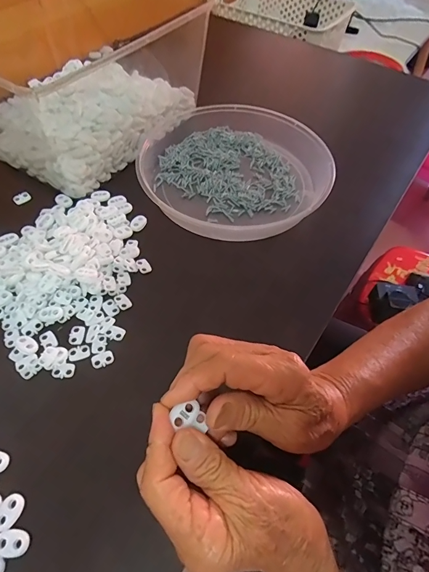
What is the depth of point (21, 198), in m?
0.43
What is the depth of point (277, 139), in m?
0.43
